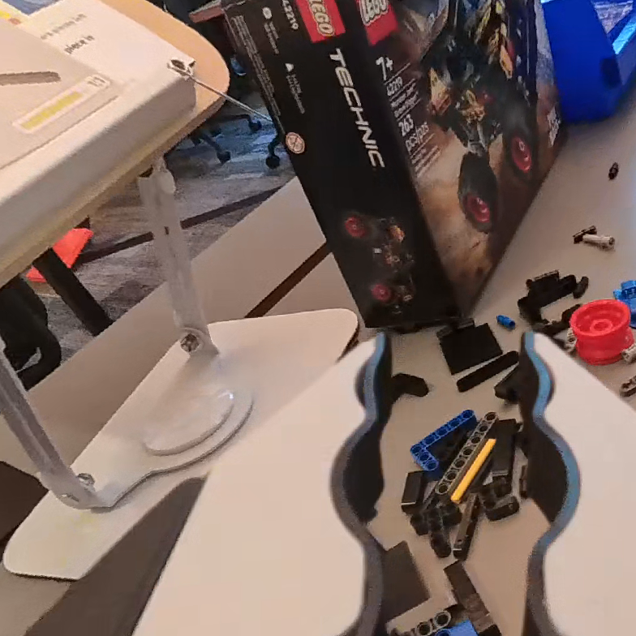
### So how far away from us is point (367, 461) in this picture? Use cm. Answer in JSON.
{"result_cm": 10}

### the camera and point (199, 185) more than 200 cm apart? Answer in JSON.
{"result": true}

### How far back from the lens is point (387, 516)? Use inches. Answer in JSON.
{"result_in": 12}

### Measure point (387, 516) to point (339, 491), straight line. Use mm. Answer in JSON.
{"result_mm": 228}

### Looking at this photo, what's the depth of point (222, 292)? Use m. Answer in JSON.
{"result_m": 0.60}

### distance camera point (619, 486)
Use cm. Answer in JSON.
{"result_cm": 8}

